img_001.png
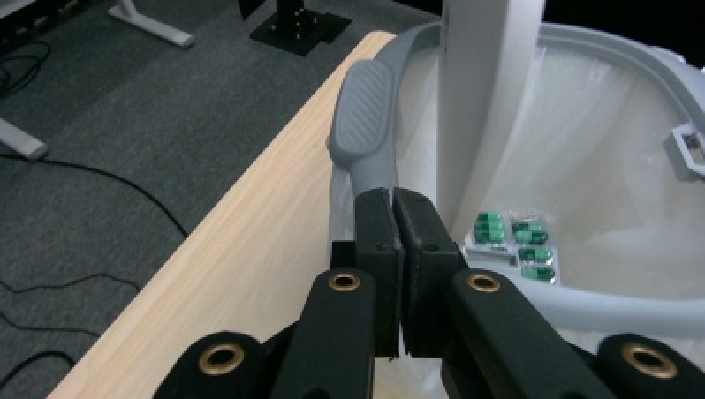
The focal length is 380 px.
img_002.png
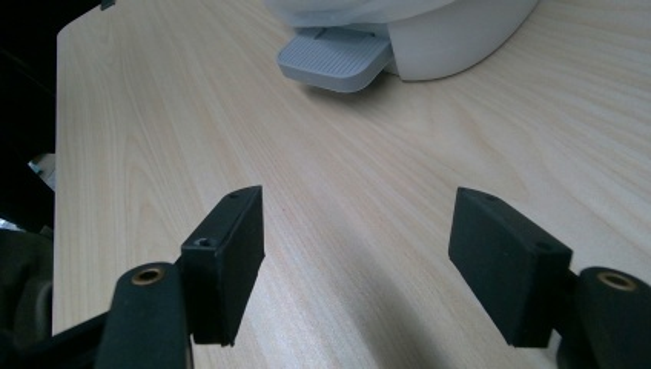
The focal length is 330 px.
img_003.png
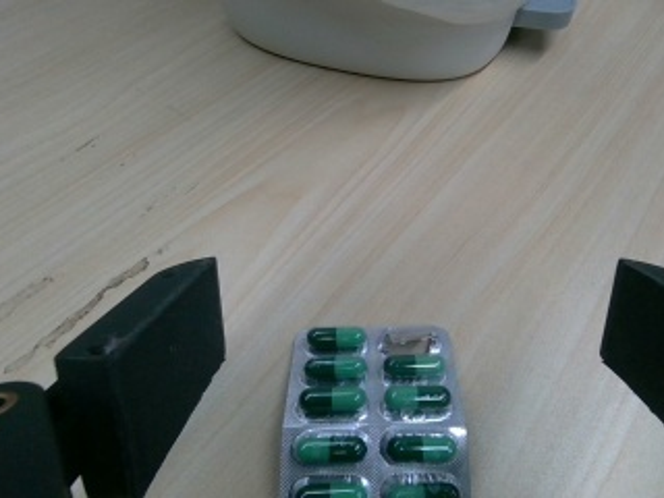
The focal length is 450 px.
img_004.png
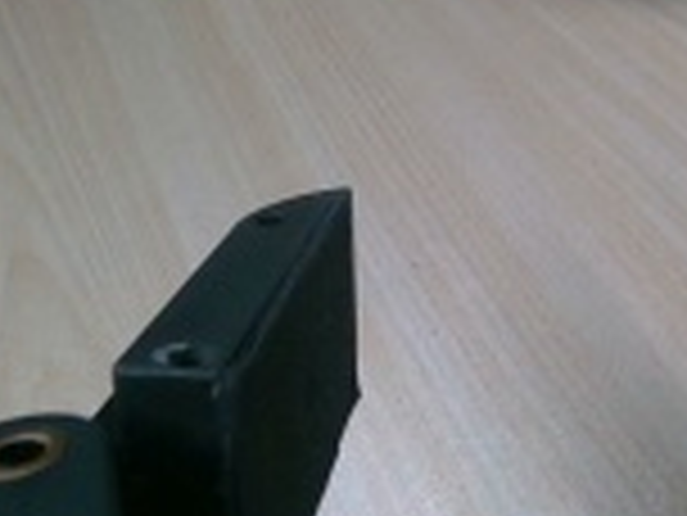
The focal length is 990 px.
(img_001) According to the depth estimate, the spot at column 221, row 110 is 1.47 metres from the camera.
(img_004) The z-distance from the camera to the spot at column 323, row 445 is 0.09 metres.
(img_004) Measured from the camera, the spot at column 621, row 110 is 0.18 metres away.
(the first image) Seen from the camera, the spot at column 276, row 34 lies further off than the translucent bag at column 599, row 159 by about 1.48 metres.
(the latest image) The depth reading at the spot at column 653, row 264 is 0.16 metres.
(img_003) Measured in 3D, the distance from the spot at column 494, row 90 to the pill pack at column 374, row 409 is 0.19 metres.
